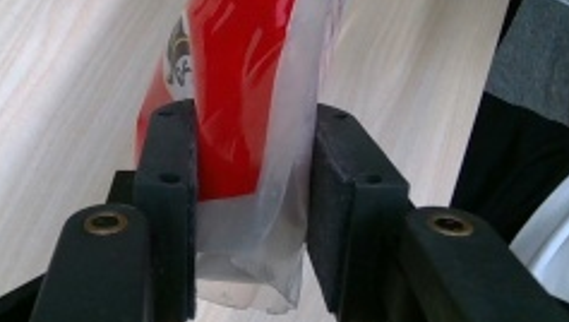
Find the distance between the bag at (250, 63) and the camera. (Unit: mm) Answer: 102 mm
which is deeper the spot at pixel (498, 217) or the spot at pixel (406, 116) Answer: The spot at pixel (498, 217)
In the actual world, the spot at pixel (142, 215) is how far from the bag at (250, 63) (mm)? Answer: 39 mm
